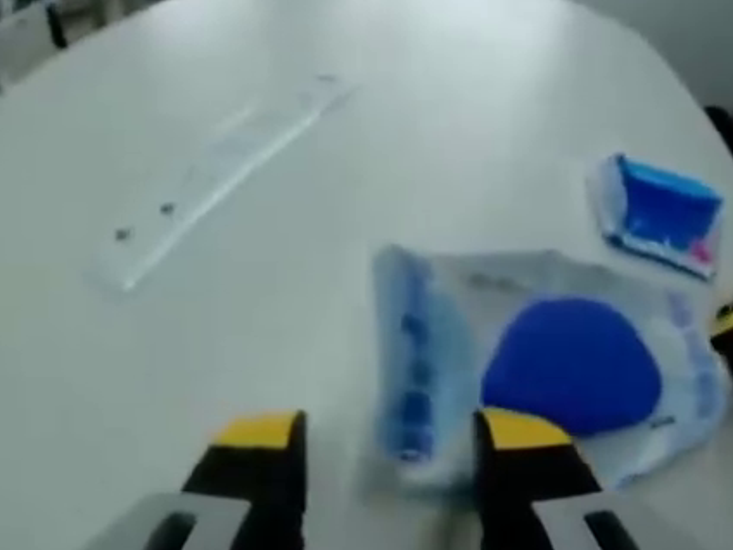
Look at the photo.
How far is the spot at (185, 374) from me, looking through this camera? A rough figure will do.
15 centimetres.
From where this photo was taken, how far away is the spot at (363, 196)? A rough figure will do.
23 centimetres.
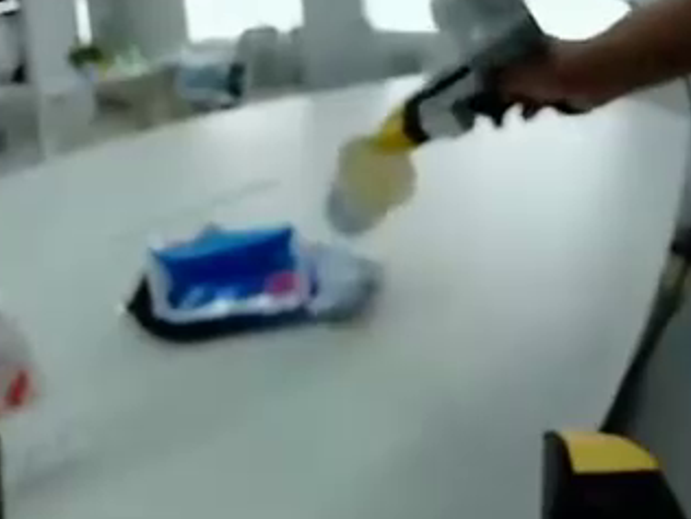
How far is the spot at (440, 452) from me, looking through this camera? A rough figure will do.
29 centimetres.
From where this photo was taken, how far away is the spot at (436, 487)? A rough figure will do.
27 centimetres.
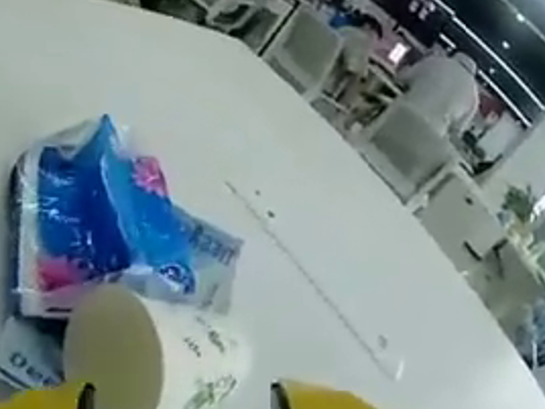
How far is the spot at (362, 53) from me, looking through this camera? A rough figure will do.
246 centimetres.
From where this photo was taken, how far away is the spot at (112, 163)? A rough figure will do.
26 centimetres.
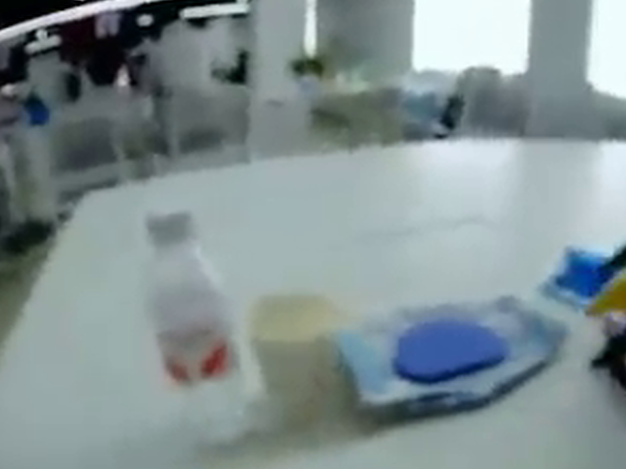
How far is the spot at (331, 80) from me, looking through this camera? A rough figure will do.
362 centimetres.
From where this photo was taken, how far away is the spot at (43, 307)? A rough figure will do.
55 centimetres.
